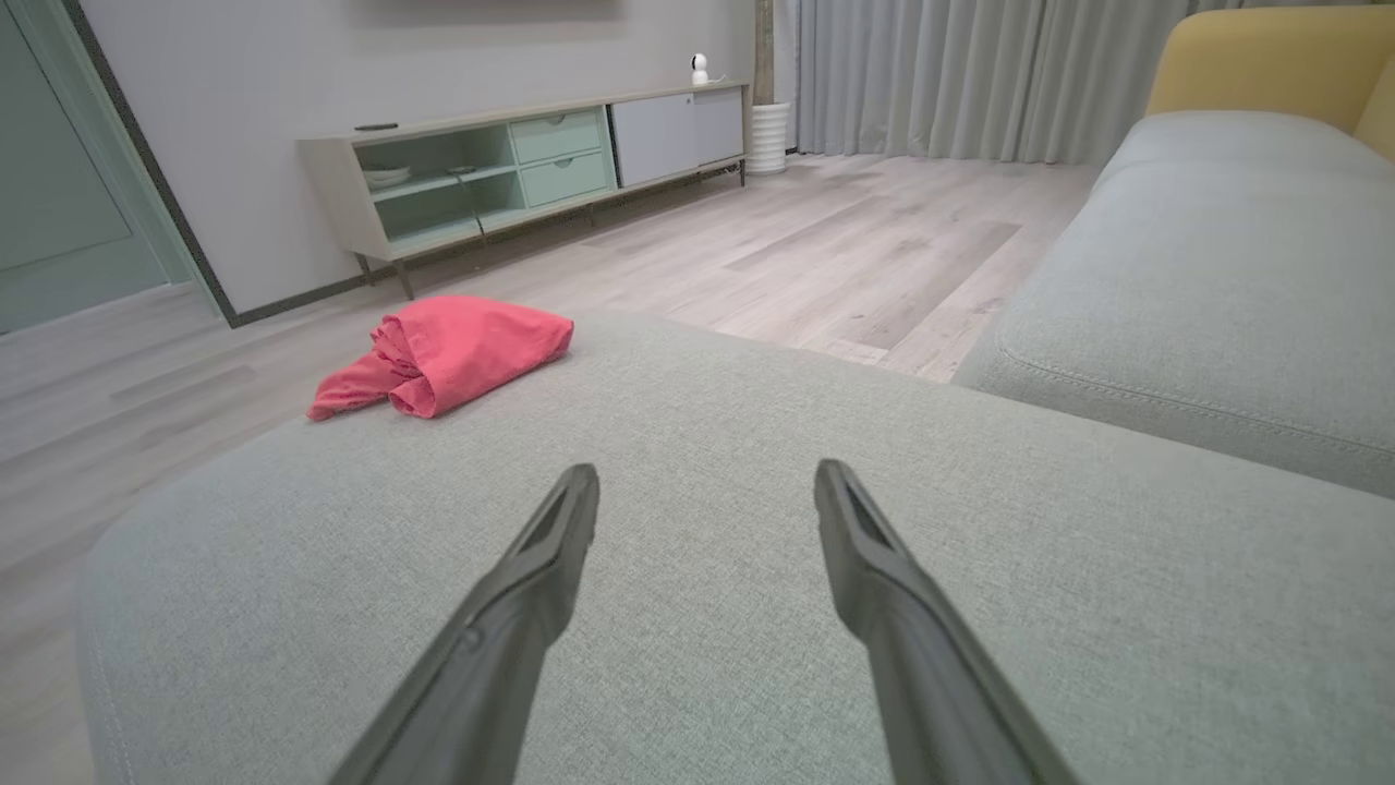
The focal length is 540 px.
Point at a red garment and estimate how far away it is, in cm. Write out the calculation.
Pixel: (458, 345)
Opposite edges: (308, 414), (532, 309)
Size in the image = sqrt((532 - 308)**2 + (414 - 309)**2) = 247 px
Actual size ~ 19.8 cm
Depth = focal length * actual size / size in the image = 540 * 19.8 / 247 = 43.3 cm
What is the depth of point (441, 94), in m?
1.96
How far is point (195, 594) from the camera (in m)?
0.29
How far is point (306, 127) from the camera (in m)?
1.71
